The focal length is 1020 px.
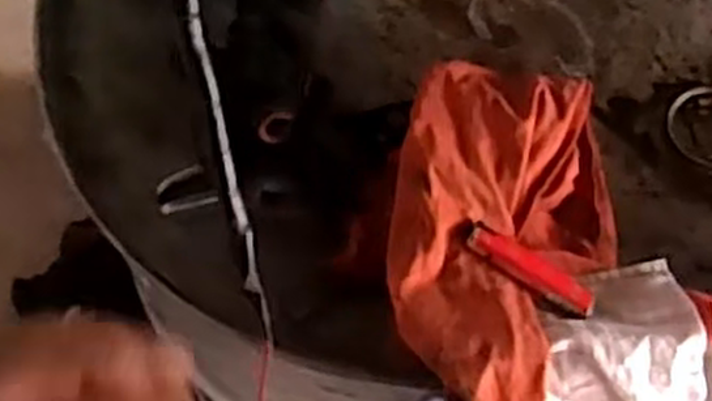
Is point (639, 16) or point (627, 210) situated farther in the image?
point (639, 16)

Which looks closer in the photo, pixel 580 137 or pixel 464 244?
pixel 464 244

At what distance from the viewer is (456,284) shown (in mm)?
582

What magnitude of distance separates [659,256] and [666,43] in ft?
0.574

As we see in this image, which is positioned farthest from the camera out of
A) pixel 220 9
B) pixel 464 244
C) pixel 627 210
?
pixel 220 9

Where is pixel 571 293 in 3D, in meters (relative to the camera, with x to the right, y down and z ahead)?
(0.126, 0.054, 0.594)

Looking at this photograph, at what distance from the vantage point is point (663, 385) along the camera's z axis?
1.925ft

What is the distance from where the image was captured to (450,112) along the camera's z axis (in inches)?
25.02

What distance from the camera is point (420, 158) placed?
61.5 cm

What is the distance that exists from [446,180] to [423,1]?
186mm

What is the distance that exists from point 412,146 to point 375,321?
0.357 ft

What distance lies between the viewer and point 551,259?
62.2 cm

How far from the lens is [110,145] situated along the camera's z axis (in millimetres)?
696

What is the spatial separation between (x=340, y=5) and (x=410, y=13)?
0.051m

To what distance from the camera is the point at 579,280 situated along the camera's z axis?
62.1 centimetres

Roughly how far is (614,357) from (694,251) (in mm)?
116

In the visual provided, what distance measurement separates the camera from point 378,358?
0.633 m

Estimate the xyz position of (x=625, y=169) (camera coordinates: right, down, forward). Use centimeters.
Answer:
(17.9, -2.1, 67.5)

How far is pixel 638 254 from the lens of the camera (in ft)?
2.088

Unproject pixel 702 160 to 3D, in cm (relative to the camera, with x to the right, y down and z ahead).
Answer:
(23.1, -2.7, 67.5)

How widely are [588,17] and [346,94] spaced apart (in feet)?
0.601

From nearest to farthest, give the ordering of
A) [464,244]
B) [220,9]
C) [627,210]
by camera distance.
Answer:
1. [464,244]
2. [627,210]
3. [220,9]

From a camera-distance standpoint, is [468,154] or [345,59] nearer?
[468,154]
